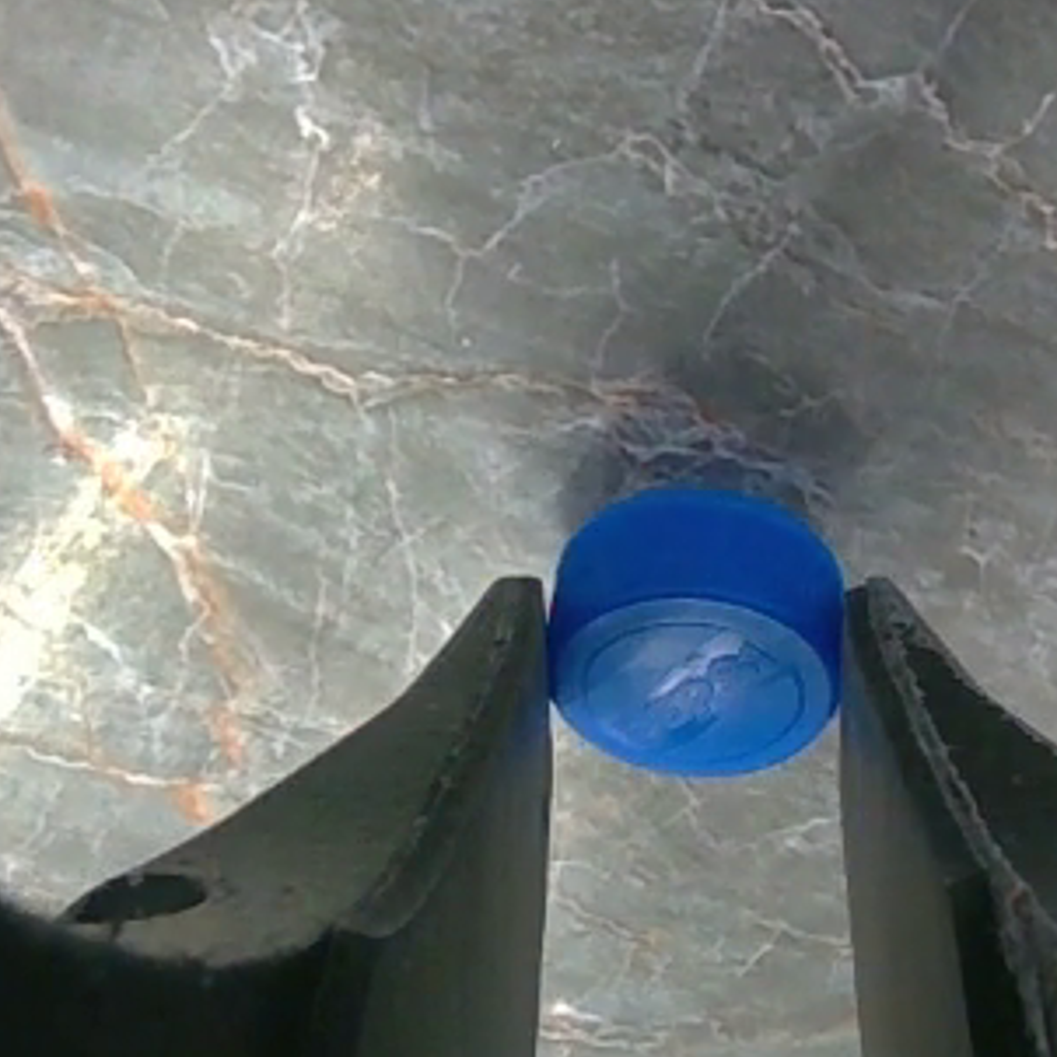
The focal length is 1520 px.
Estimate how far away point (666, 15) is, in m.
0.125
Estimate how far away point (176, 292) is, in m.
0.138
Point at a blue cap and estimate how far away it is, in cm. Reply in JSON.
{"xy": [698, 607], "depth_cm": 13.6}
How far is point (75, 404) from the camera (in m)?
0.145
